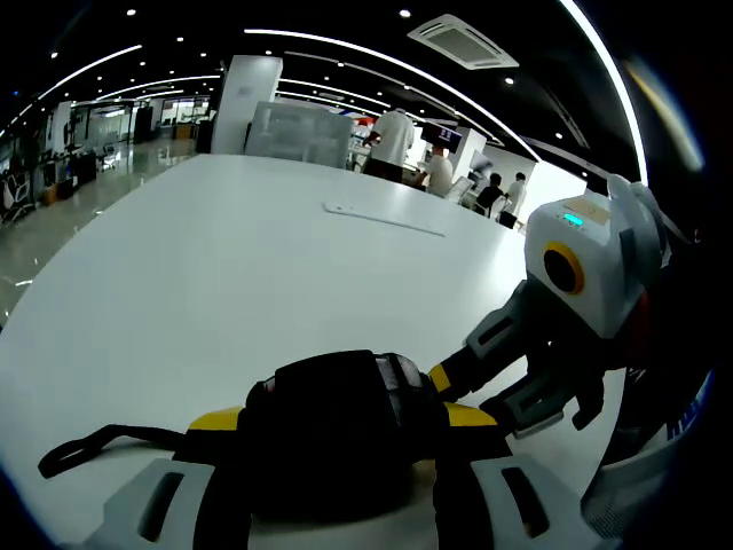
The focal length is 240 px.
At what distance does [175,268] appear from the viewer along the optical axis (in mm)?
204

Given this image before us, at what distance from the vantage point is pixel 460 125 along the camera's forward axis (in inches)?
187.90

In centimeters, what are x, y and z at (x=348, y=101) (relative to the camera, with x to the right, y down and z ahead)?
(-12.9, -504.8, 505.5)

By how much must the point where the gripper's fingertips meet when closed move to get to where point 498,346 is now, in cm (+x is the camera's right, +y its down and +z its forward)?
(9.0, -2.2, 1.9)

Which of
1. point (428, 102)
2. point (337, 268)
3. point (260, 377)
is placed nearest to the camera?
point (260, 377)

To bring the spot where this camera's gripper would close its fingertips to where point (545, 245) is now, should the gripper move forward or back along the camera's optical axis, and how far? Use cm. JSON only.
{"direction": "back", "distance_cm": 2.2}

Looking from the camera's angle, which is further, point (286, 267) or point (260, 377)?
point (286, 267)

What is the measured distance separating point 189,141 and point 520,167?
297.63 inches

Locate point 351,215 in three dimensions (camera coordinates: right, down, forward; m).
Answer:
(-0.005, -0.145, 0.458)

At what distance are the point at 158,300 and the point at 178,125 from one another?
19.913 ft

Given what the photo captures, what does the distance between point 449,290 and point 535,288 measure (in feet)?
0.659

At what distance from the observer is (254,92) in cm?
301.6

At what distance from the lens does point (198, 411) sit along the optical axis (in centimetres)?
11.5

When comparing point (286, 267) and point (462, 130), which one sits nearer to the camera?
point (286, 267)

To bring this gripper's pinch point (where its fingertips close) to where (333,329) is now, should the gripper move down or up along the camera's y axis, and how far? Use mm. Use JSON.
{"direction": "up", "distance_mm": 25}

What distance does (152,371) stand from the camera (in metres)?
0.119

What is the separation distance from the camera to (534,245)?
105 millimetres

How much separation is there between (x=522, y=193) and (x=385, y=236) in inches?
171.35

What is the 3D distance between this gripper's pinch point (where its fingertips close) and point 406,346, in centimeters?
11.0

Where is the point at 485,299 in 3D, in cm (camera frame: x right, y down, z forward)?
(20.8, 1.5, 34.6)

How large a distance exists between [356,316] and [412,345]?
0.060 metres

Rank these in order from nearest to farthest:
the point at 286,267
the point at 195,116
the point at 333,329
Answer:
the point at 333,329, the point at 286,267, the point at 195,116

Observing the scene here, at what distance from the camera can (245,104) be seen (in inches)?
121.62

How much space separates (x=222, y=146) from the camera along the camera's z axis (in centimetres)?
335.0

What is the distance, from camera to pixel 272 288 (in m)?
0.227

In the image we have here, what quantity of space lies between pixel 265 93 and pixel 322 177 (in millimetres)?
4306

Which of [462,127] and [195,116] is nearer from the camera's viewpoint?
[195,116]
